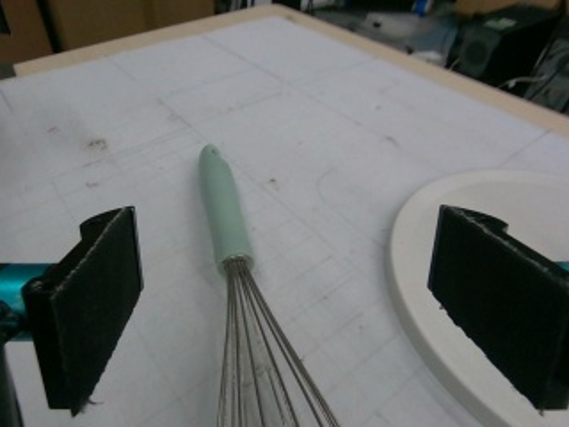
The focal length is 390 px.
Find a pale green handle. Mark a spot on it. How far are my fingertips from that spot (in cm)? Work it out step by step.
Where the fingertips would meet: pixel (275, 235), depth ≈ 11.2 cm
Pale green handle: pixel (228, 230), depth ≈ 22.5 cm
Forward = object depth − fingertip depth = 22.5 − 11.2 = 11.3 cm
Right of the fingertips ≈ -1.8 cm
Down from the fingertips ≈ 0.4 cm
Distance = √(forward² + right² + down²) = √(11.3² + (-1.8)² + 0.4²) = 11.4 cm
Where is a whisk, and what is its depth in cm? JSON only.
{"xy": [267, 397], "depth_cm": 18.1}
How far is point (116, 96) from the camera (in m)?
0.39
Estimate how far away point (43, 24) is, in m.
1.62
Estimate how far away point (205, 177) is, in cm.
27.2
